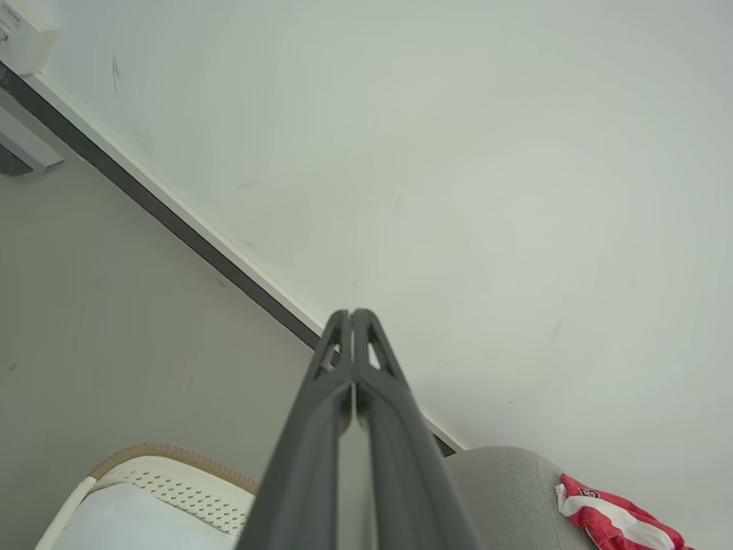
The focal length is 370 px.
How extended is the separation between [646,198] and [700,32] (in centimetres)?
23.0

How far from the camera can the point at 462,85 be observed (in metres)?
0.555

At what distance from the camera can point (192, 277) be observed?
2.277 ft

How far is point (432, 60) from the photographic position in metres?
0.542

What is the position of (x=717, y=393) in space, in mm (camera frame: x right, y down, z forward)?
(765, 258, 808)

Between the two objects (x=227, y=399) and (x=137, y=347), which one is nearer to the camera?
(x=137, y=347)

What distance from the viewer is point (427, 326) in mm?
787

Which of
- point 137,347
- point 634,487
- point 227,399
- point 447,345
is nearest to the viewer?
point 137,347

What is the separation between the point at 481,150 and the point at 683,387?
70.3 centimetres

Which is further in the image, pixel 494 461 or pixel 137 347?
pixel 494 461

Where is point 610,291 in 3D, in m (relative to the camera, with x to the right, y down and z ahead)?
(0.452, 0.031, 0.707)

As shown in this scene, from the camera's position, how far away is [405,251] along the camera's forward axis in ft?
2.300

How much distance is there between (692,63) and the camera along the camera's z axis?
51.5 centimetres

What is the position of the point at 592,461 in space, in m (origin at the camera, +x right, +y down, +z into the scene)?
(0.593, 0.487, 0.967)

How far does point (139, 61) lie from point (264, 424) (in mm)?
630

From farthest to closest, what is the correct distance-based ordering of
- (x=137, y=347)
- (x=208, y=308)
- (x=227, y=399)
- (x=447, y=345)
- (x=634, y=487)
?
(x=634, y=487) → (x=447, y=345) → (x=208, y=308) → (x=227, y=399) → (x=137, y=347)

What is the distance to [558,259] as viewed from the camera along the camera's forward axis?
68.3cm

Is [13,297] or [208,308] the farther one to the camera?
[208,308]

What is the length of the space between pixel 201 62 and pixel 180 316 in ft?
1.344

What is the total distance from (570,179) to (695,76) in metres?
0.199

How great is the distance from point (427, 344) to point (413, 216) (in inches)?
11.69

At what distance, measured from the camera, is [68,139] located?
622 mm

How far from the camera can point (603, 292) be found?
709 millimetres
